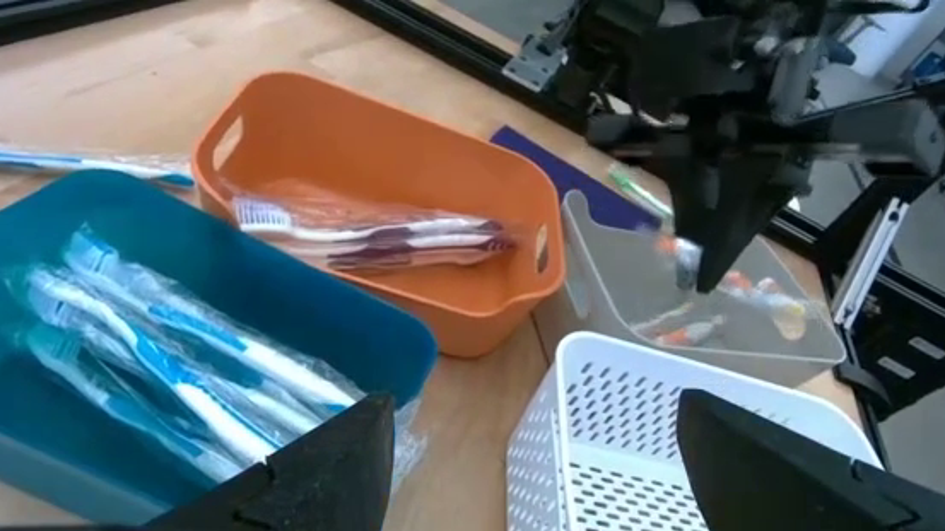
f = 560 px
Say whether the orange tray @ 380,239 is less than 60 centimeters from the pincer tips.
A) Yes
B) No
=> A)
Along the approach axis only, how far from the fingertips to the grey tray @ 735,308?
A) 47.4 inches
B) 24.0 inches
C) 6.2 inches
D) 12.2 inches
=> D)
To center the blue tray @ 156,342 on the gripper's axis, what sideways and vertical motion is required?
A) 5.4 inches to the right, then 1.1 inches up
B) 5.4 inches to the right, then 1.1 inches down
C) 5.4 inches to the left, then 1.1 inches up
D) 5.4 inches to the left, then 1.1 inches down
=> D)
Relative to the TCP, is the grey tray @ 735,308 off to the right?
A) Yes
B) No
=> A)
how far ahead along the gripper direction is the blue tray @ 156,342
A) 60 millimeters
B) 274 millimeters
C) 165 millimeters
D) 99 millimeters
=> D)
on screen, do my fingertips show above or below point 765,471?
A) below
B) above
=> B)
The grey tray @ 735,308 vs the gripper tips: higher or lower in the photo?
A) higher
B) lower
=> A)
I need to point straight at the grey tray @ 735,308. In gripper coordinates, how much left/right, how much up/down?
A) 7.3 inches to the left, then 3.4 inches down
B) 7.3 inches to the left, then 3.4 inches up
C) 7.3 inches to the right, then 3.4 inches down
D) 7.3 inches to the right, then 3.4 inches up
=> C)
